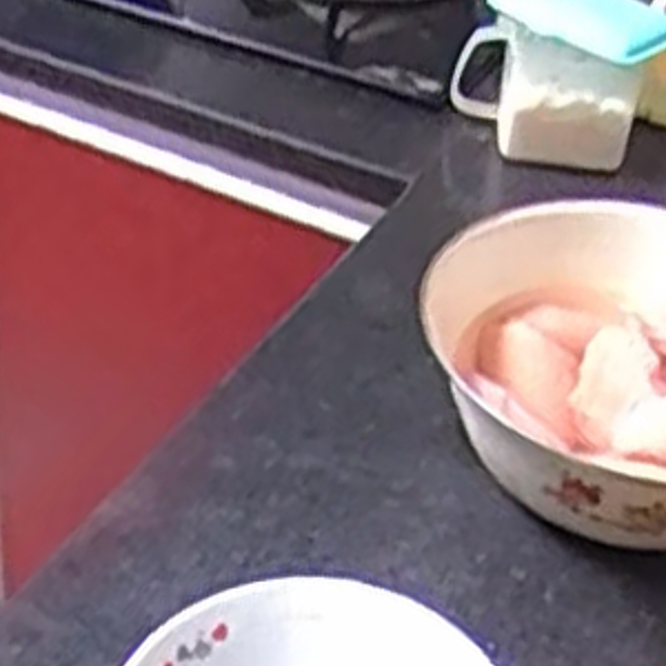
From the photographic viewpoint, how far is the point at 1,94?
3.452ft

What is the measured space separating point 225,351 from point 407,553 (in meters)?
0.427

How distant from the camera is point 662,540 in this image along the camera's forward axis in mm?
638

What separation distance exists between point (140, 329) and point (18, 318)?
0.105 meters

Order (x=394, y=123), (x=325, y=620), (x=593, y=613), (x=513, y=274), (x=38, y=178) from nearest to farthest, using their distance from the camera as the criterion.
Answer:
(x=325, y=620) < (x=593, y=613) < (x=513, y=274) < (x=394, y=123) < (x=38, y=178)

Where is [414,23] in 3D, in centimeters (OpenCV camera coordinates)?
(6.6, -25.4, 116.3)

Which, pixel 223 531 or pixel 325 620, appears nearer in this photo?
pixel 325 620

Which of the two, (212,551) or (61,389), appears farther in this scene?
(61,389)

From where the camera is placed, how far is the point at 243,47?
3.400 feet

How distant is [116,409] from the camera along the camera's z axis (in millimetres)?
1112

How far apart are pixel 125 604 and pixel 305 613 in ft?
0.320

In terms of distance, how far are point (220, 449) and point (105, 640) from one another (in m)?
0.123

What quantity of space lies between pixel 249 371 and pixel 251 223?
0.276 meters

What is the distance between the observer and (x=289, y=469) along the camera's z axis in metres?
0.697

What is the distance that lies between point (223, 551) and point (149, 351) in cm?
45.2

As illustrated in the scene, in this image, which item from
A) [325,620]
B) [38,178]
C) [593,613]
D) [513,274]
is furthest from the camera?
[38,178]

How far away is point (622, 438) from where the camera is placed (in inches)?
26.43

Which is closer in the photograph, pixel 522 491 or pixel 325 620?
pixel 325 620

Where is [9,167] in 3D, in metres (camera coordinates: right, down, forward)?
(-0.241, -0.124, 1.078)

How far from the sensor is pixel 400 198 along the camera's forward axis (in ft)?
2.977

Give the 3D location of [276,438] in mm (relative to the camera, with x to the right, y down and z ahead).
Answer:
(-28, 51, 711)

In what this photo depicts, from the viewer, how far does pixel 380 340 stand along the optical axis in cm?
77.6

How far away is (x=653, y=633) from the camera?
24.89 inches
